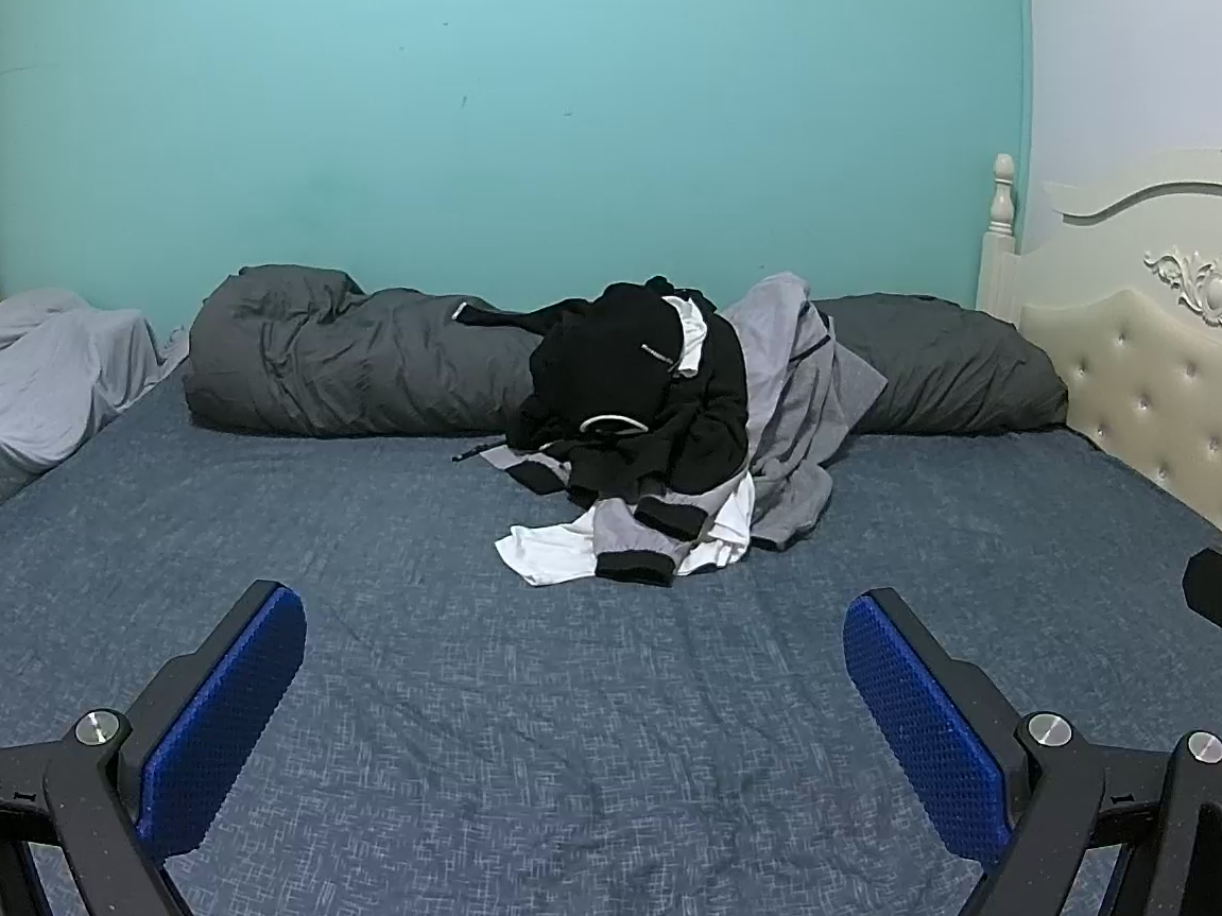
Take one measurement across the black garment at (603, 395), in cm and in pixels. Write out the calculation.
True size ≈ 36.4 cm
Edge pixels: (519, 408), (745, 375)
Size in pixels = √((745 − 519)² + (408 − 375)²) = 228 px
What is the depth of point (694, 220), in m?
1.417
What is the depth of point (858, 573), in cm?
79.0
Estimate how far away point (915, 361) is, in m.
1.151
